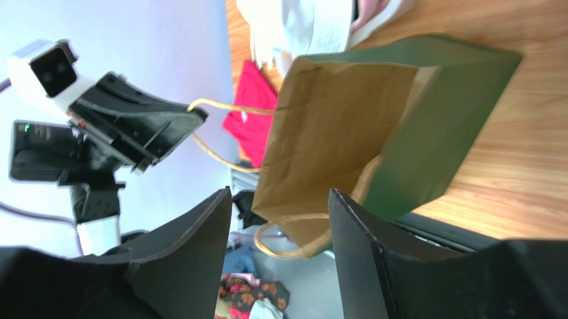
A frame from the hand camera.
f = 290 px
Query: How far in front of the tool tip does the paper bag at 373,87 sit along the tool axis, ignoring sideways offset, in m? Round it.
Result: 0.19 metres
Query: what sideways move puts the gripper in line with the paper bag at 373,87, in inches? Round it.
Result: 4 inches to the right
